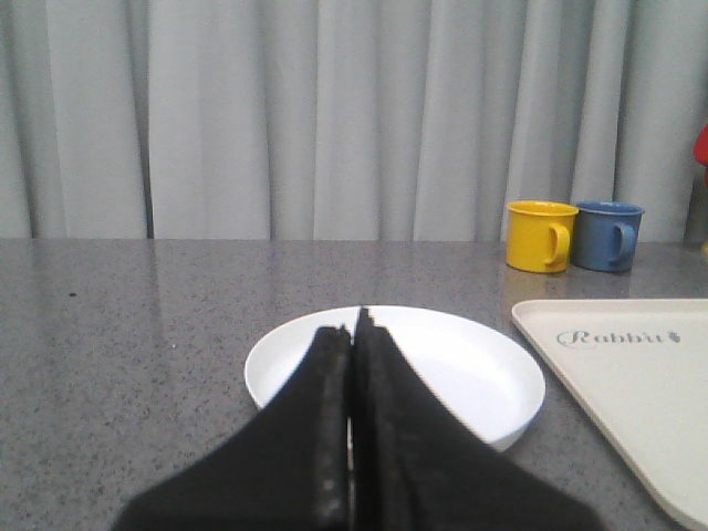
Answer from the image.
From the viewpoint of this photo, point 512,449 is 296 millimeters away.
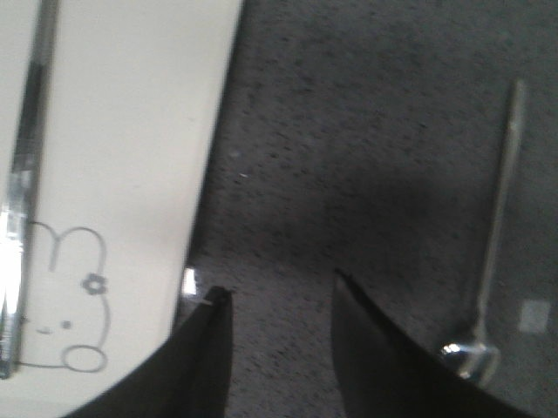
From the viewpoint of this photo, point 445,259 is 233 millimeters away.
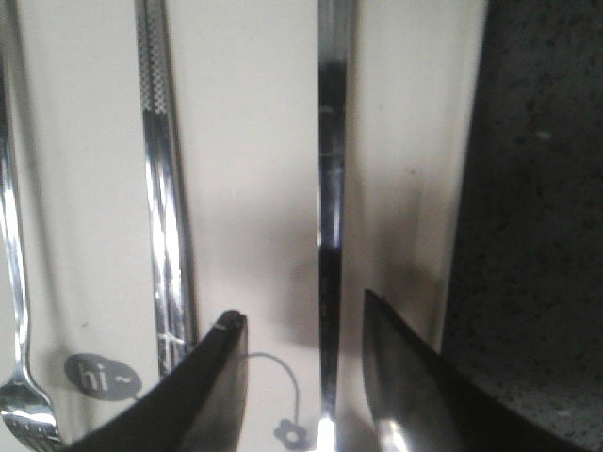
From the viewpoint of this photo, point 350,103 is 124 millimeters away.
